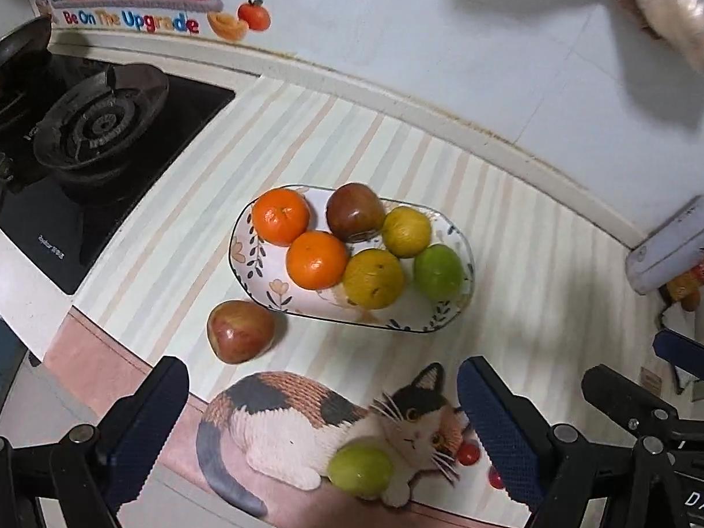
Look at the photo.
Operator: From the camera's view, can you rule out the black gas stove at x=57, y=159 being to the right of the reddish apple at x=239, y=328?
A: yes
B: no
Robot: A
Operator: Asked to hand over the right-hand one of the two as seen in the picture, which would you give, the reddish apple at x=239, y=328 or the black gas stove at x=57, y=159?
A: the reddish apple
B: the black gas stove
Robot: A
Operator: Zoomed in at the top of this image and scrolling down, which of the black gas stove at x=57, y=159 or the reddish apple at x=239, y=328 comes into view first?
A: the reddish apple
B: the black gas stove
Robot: B
